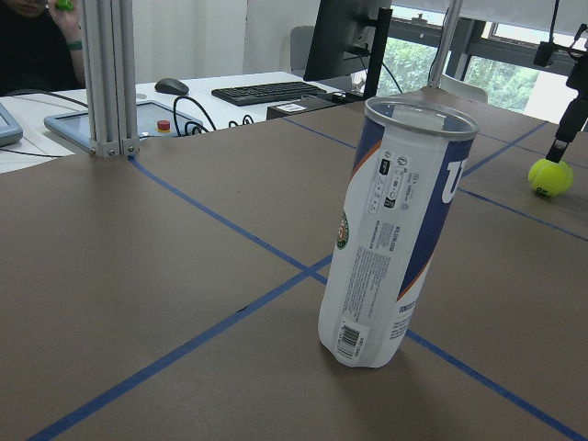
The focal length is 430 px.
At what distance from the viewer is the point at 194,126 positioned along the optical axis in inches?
35.19

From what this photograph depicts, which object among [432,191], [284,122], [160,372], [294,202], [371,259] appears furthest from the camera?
[284,122]

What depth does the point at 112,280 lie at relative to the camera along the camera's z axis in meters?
0.415

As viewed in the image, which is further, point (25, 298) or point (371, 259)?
point (25, 298)

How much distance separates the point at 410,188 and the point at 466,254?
317mm

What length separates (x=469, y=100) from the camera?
139.5cm

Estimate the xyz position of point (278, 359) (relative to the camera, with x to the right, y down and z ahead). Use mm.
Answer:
(-13, 116, 359)

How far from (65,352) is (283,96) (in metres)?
1.270

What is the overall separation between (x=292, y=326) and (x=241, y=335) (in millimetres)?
49

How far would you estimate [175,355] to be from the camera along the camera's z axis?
34.8 centimetres

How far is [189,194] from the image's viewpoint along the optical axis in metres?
0.587

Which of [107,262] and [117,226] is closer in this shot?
[107,262]

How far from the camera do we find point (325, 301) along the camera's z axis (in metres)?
0.359

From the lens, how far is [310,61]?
1.131 metres

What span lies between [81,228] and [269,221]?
22.1cm

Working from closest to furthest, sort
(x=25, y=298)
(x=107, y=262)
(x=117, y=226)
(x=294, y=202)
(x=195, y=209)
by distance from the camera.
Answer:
1. (x=25, y=298)
2. (x=107, y=262)
3. (x=117, y=226)
4. (x=195, y=209)
5. (x=294, y=202)

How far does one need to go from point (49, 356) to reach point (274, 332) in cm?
18.1

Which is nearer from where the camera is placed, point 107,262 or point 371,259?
point 371,259

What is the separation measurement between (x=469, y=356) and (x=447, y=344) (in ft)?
0.067

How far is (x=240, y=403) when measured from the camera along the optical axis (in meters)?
0.318

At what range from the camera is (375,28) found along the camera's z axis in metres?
1.321

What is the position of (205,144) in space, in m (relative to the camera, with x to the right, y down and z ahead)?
(-0.156, -0.136, 0.748)

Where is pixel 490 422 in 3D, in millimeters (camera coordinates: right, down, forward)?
(154, 157, 334)
